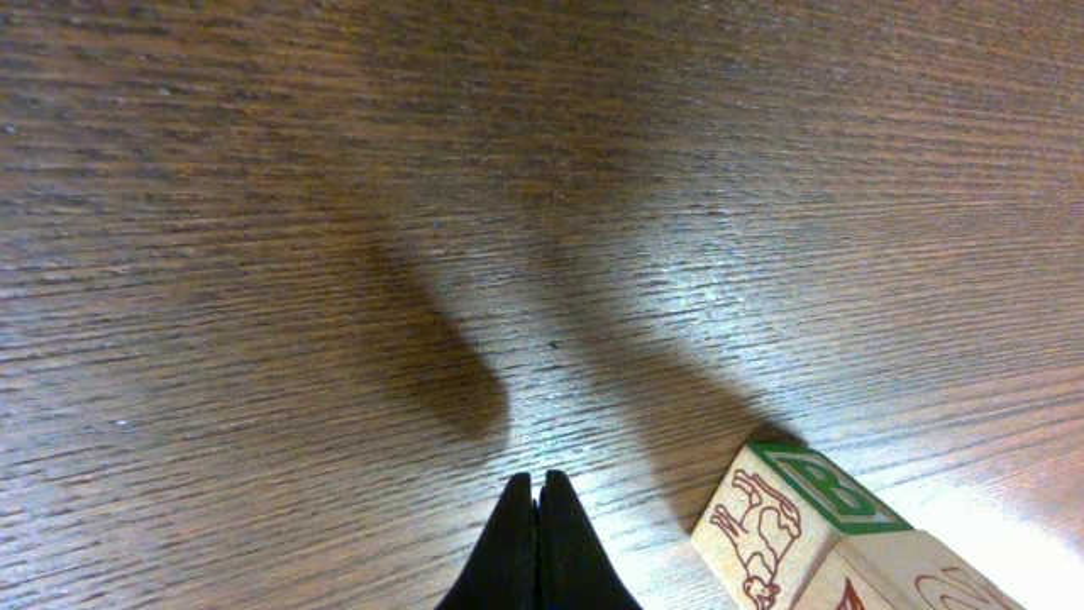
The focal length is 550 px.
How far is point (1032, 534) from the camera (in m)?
0.260
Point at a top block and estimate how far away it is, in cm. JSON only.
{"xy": [788, 505], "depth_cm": 11.8}
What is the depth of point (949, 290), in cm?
14.1
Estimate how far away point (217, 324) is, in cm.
7.3
